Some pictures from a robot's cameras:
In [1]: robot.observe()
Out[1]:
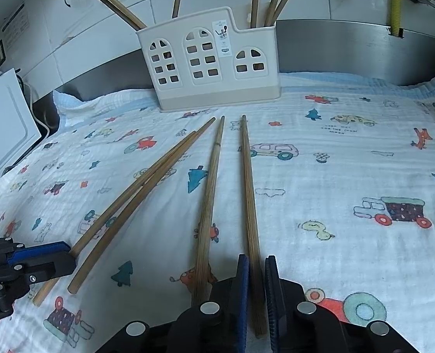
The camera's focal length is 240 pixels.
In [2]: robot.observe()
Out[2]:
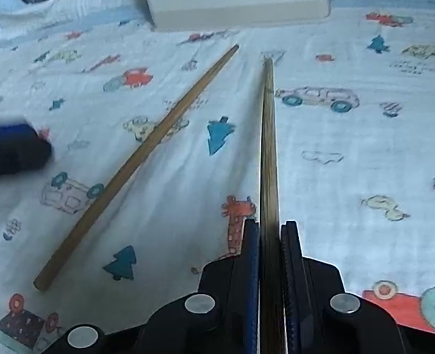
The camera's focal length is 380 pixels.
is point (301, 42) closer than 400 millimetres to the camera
Yes.
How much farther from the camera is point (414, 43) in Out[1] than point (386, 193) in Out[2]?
100 millimetres.
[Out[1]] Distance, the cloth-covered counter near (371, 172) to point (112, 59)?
553 millimetres.
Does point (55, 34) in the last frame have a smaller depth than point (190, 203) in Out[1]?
No.
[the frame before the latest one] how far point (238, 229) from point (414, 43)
457 millimetres.
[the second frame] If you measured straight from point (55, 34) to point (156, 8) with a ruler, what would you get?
198 millimetres.
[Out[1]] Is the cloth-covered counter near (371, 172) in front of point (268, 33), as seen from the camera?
Yes.
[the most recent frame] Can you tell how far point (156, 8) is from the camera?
367 millimetres.
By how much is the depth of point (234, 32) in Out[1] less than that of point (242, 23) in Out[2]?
78 millimetres.
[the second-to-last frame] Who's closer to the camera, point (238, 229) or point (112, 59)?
Point (238, 229).
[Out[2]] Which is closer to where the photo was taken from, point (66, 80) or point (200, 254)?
Point (200, 254).
